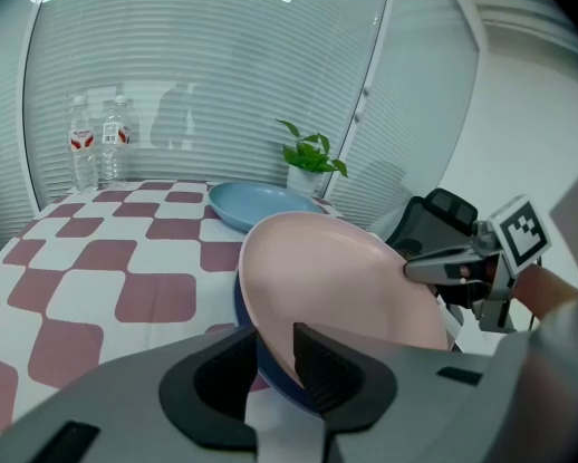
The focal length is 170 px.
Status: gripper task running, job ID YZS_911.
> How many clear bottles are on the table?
Two bottles
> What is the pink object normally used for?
It is normally used for serving or holding food.
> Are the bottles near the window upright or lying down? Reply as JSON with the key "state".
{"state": "upright"}
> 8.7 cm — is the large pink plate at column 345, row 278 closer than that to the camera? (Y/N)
N
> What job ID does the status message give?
The job ID is YZS_911.
